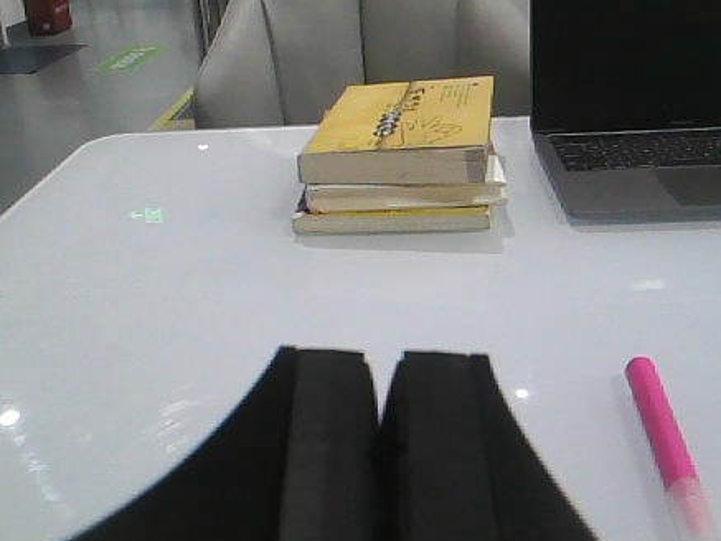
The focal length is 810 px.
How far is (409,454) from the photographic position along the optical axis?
0.296 ft

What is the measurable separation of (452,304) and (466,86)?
0.998 ft

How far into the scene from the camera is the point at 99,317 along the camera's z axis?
53.7 cm

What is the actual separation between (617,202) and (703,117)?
228mm

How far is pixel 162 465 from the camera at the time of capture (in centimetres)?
40.0

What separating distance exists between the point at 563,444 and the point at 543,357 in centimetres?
7.6

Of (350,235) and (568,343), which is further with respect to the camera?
(350,235)

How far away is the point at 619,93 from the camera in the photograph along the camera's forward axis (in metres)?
0.784

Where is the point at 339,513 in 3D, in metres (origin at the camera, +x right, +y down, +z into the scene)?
(-0.002, 0.025, 0.084)

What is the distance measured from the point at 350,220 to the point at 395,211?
0.035 metres

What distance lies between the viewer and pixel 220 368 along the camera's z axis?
1.549 feet

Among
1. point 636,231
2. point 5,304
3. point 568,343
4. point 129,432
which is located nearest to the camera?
point 129,432

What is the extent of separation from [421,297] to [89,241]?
0.282 m

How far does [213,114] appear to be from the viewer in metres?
1.044

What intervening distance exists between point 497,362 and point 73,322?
0.273 meters

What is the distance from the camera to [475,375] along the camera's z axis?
0.359 ft

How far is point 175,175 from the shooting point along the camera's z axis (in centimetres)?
77.7

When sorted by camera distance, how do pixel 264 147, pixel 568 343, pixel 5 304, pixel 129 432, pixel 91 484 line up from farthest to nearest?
pixel 264 147, pixel 5 304, pixel 568 343, pixel 129 432, pixel 91 484

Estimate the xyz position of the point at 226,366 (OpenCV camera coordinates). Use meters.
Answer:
(-0.077, 0.055, 0.473)

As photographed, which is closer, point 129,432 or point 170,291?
point 129,432

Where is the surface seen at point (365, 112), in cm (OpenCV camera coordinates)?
(0.4, -13.9, 70.7)

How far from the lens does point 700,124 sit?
786 mm

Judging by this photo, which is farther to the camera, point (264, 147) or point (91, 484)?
point (264, 147)
